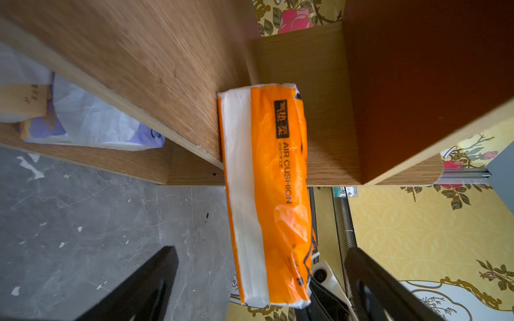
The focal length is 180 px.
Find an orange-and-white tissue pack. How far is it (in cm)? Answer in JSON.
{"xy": [263, 126], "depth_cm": 13.3}
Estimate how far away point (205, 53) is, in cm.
13.5
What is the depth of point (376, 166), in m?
0.184
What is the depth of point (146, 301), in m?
0.079
